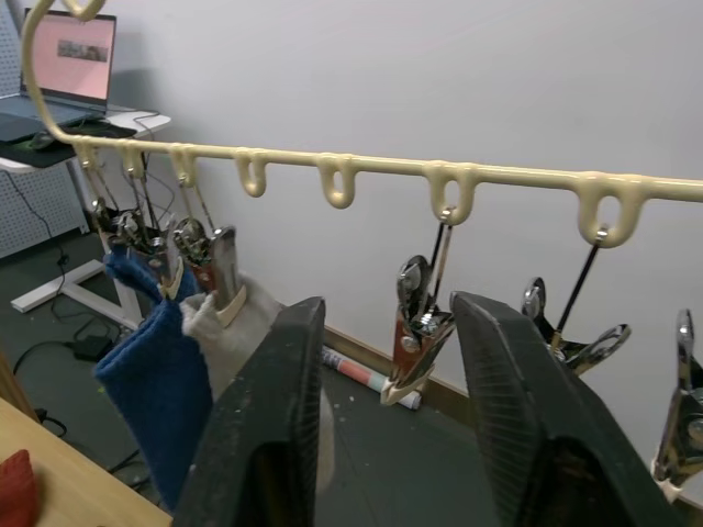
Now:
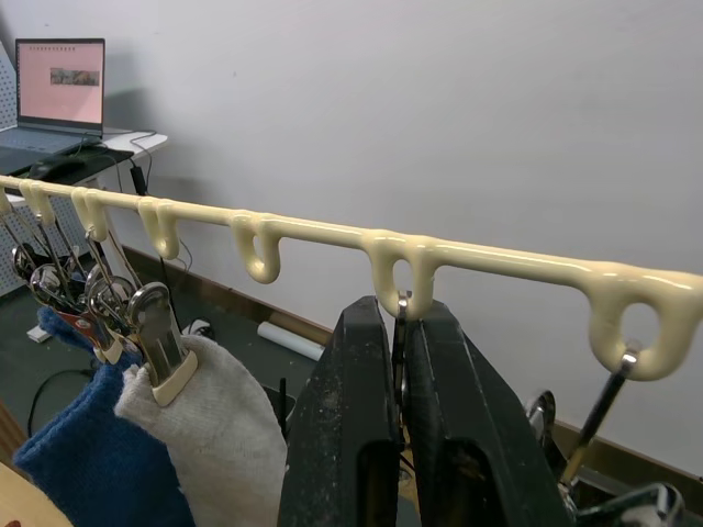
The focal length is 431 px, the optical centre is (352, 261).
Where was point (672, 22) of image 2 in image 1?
[656, 53]
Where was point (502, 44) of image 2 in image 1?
[501, 58]
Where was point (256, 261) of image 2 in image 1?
moved
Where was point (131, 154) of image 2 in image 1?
[134, 132]
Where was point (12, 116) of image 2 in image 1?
[14, 84]
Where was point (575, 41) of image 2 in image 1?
[568, 61]
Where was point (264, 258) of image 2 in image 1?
moved
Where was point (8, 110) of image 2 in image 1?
[10, 78]
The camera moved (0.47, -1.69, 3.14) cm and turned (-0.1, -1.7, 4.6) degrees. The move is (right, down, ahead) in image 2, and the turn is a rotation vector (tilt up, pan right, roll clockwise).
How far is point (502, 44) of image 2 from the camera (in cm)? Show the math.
Same point in image 1: (501, 58)
Lens distortion: small
Corrected for the turn = (501, 58) rotated by (0.1, 1.7, -4.6) degrees = (499, 43)
Parallax in x = 499 - 502 = -3 px, too small to triangulate
Depth ≈ 67.2 cm
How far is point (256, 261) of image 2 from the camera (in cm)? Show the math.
Same point in image 1: it moved, so can't triangulate
Depth ≈ 9.9 cm
